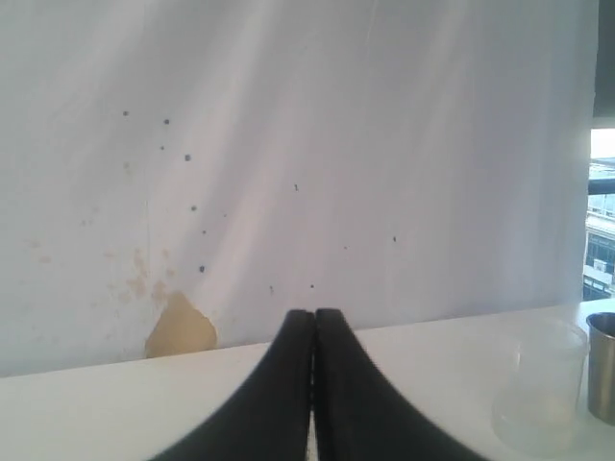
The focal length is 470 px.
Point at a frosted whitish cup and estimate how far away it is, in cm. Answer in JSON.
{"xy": [541, 387], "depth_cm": 52.7}
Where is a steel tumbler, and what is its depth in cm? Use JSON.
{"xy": [603, 367], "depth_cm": 58.8}
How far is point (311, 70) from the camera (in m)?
0.778
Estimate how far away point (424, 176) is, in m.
0.856
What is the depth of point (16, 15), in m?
0.667
